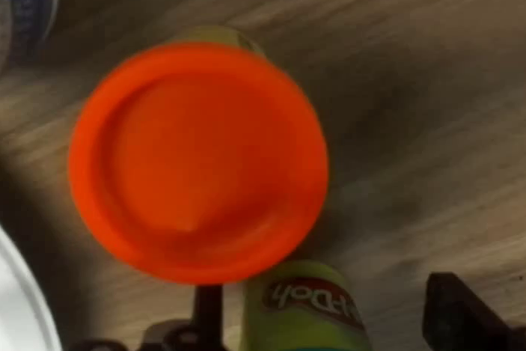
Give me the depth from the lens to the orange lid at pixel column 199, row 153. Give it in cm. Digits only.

10.8

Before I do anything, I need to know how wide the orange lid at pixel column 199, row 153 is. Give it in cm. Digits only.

4.9

